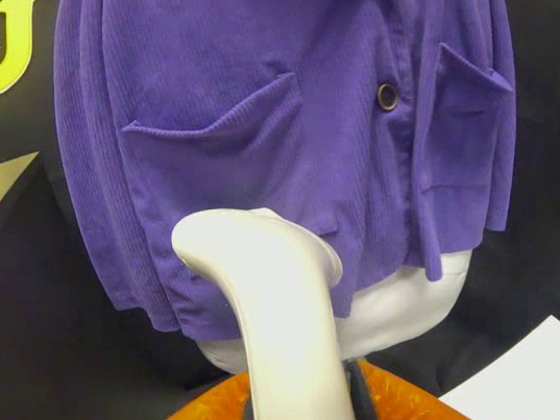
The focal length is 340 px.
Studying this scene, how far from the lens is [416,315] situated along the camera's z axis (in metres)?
0.383

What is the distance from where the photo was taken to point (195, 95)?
0.227 m

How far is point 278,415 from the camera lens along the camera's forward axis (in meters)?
0.092

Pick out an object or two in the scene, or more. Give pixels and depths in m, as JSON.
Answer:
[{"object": "purple shirt", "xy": [262, 73], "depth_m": 0.231}, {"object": "garment steamer", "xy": [287, 353], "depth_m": 0.110}, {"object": "white form", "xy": [407, 313], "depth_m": 0.375}, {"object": "white sheet", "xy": [548, 401], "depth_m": 0.439}]

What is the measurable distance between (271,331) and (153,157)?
17.3 cm

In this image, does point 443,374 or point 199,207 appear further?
point 443,374

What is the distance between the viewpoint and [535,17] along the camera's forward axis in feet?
1.540

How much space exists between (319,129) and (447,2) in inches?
7.28

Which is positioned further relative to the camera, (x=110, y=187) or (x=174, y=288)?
(x=174, y=288)

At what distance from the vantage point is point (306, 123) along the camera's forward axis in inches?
10.11

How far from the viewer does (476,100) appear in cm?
24.8

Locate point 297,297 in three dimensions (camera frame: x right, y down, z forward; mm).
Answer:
(7, 39, 130)

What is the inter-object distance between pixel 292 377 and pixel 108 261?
25.4 centimetres

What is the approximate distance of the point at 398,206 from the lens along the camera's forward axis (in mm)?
285

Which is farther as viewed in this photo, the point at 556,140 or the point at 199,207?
the point at 556,140

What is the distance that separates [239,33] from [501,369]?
817mm

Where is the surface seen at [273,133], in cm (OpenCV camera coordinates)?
(-0.5, -6.5, 25.0)

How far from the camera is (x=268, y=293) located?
0.131 metres
